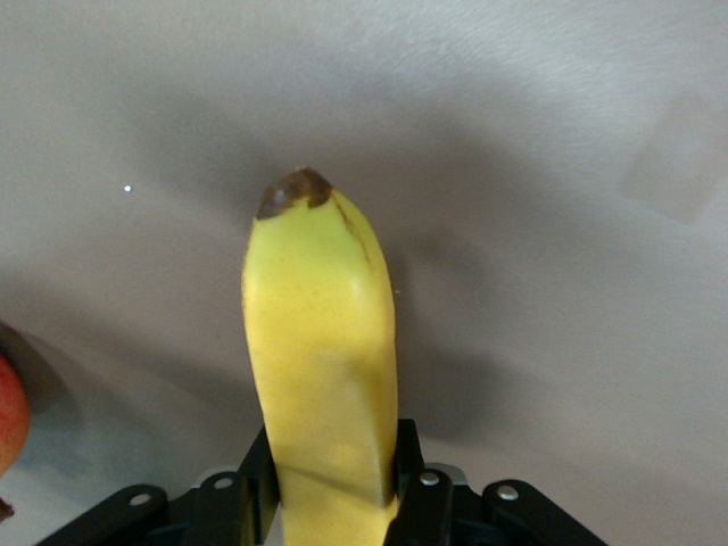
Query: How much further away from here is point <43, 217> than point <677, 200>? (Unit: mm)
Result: About 29 millimeters
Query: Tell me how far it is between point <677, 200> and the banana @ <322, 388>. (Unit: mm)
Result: About 109 millimeters
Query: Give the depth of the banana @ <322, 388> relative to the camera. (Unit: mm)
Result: About 107 millimeters
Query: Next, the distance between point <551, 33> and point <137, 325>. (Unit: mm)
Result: About 162 millimeters
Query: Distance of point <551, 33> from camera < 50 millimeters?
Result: No
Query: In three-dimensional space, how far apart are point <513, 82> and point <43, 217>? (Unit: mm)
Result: About 156 millimeters
